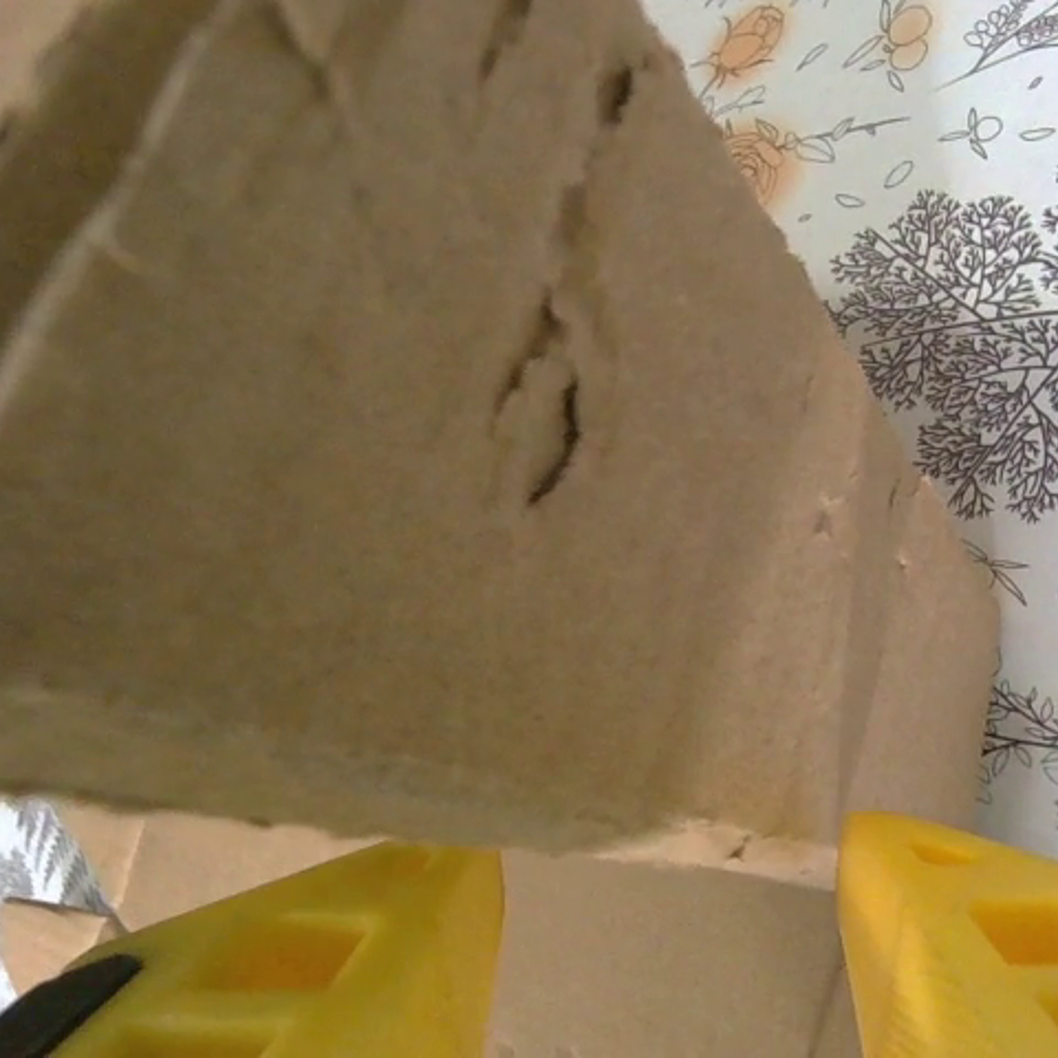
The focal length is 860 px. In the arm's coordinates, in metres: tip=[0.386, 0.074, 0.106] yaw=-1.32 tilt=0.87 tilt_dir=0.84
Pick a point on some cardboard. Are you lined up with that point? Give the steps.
Cardboard: pixel (428, 474)
Going straight down, the gripper lands at: (925, 804)
Offset right in the picture ≈ 0.017 m (measured parallel to the ground, though from here the point appears left of the landing spot)
Offset up in the picture ≈ 0.028 m
Picture right, in the arm's axes = (cos(yaw), sin(yaw)) = (cos(-1.32), sin(-1.32)) = (0.248, -0.969)
Picture up, in the arm's axes = (-sin(yaw), cos(yaw)) = (0.969, 0.248)
Move = offset right × picture right + offset up × picture up = 0.017 × (0.248, -0.969) + 0.028 × (0.969, 0.248) = (0.031, -0.010) m
New position = tip + move = (0.386, 0.074) + (0.031, -0.010) = (0.417, 0.064) m
Distance to move = √(0.031² + (-0.010)²) = 0.033 m
Lined up (within 0.02 m)? 0.033 ≥ 0.02, so no
